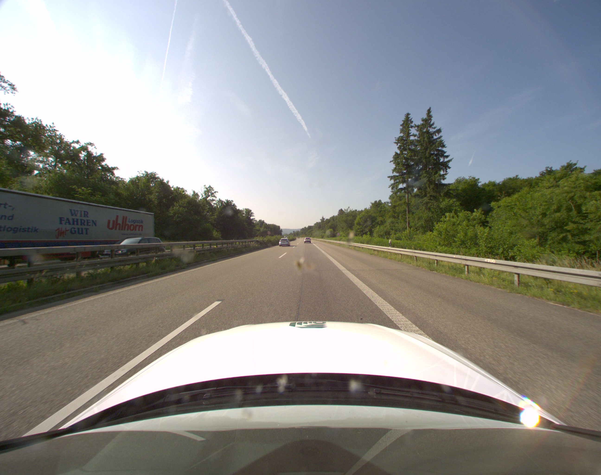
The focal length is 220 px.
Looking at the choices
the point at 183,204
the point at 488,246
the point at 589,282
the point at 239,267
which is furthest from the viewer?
the point at 183,204

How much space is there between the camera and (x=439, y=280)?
7.69 m

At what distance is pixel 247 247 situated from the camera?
27.9m

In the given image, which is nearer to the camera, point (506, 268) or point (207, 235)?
point (506, 268)

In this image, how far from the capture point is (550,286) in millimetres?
6523

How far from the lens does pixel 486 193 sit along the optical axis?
5591 cm

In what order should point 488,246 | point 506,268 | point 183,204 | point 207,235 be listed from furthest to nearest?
point 207,235 > point 183,204 > point 488,246 > point 506,268

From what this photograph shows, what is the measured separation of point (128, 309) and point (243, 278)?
13.2ft

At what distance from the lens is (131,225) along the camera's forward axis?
18.5 meters

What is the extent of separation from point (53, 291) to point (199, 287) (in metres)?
3.59

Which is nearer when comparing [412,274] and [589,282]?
[589,282]

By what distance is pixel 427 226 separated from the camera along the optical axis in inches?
1924

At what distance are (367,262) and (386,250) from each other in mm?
4207

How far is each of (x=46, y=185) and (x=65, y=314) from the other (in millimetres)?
47597

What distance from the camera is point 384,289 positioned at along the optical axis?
6.54m

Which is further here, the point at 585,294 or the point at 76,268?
the point at 76,268

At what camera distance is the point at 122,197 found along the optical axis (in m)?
45.4

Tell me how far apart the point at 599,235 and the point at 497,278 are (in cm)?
1451

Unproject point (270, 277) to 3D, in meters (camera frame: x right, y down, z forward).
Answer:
(-1.36, 1.58, 8.82)

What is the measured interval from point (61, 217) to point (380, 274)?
18199 millimetres

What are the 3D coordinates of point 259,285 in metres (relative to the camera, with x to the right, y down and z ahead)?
(-1.47, 1.59, 7.36)

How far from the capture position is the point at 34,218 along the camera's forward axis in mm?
11897

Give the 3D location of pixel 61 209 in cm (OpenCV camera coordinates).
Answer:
(-1434, -153, 1324)
